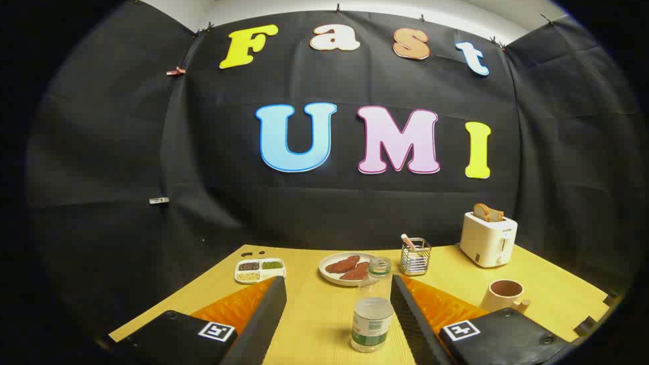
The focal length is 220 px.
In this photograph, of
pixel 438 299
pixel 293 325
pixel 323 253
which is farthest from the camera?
pixel 323 253

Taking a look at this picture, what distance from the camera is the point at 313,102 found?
815mm

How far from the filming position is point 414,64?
821 millimetres

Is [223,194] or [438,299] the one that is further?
[223,194]

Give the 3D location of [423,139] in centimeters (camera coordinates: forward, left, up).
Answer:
(81.8, -40.7, 21.1)

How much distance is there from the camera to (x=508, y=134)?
2.777ft

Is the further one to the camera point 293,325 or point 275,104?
point 275,104

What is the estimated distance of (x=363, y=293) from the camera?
24.1cm

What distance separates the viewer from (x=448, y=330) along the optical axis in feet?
0.184

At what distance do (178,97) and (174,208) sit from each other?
591 mm

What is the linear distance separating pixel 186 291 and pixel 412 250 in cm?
60.6

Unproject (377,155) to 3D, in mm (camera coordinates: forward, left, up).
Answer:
(812, -204, 120)

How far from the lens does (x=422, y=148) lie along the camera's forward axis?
818 millimetres

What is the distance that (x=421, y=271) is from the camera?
522mm

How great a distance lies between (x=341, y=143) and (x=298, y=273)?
0.548 m

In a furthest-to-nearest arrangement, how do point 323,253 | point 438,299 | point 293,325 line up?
1. point 323,253
2. point 293,325
3. point 438,299

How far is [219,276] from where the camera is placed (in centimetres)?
51.7

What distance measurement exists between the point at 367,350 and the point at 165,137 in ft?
3.615

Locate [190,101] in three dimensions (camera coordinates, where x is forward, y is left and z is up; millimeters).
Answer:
(817, 643, 443)

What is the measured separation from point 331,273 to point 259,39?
1.196m

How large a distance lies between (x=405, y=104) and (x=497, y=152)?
0.578 metres

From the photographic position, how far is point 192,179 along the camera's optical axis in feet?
2.665

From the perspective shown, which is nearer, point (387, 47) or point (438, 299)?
point (438, 299)
